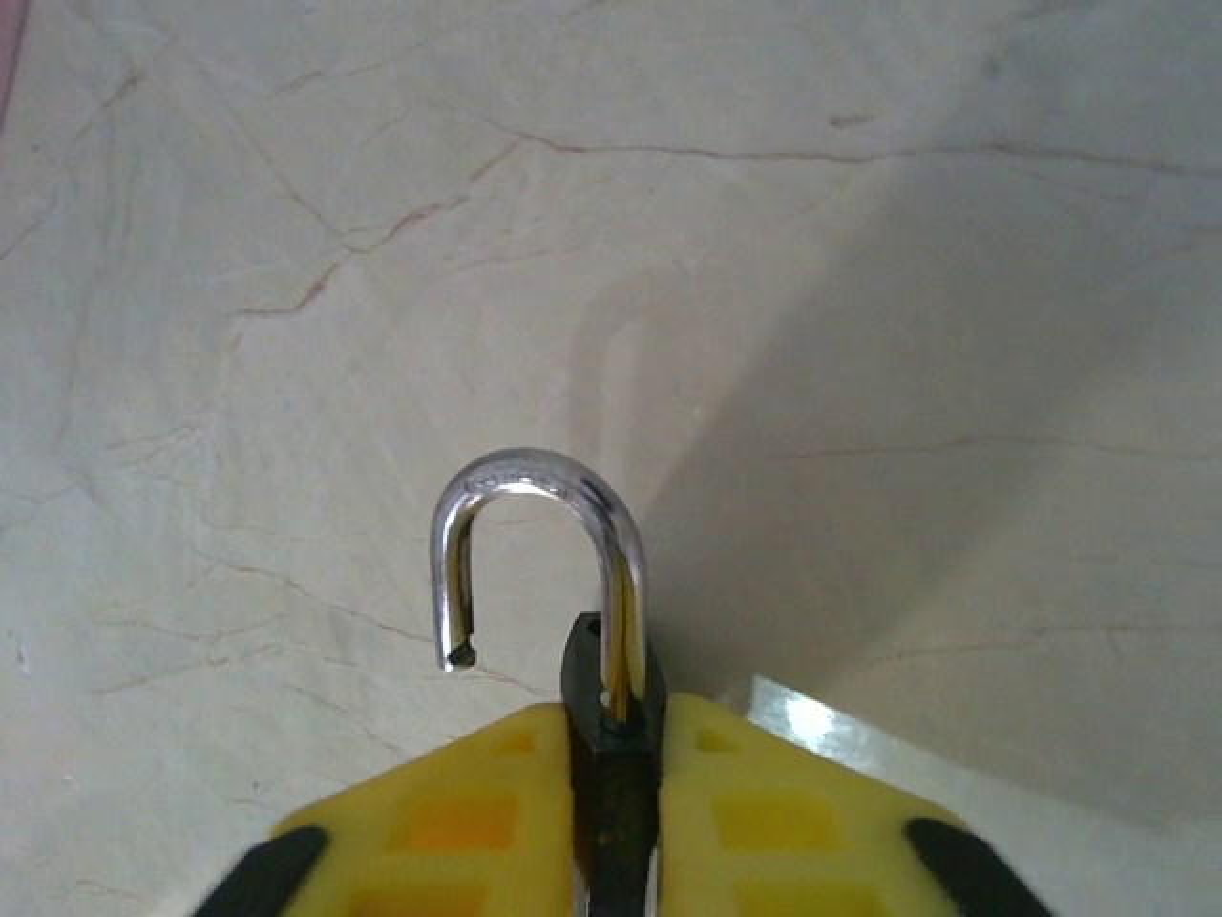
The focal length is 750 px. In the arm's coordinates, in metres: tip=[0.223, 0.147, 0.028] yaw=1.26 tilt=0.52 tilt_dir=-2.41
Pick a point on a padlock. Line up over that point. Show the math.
Padlock: pixel (611, 660)
Going straight down, the gripper lands at: (671, 677)
Error right in the image ~ 0.003 m
Error up in the image ~ 0.016 m
Image right, in the arm's axes = (cos(yaw), sin(yaw)) = (cos(1.26), sin(1.26)) = (0.306, 0.952)
Image up, in the arm's axes = (-sin(yaw), cos(yaw)) = (-0.952, 0.306)
Move = error right * image right + error up * image up = 0.003 * (0.306, 0.952) + 0.016 * (-0.952, 0.306) = (-0.014, 0.008) m
New position = tip + move = (0.223, 0.147) + (-0.014, 0.008) = (0.209, 0.155) m
Distance to move = sqrt((-0.014)**2 + 0.008**2) = 0.016 m
Lined up to begin with (within 0.02 m)? 0.016 < 0.02, so yes
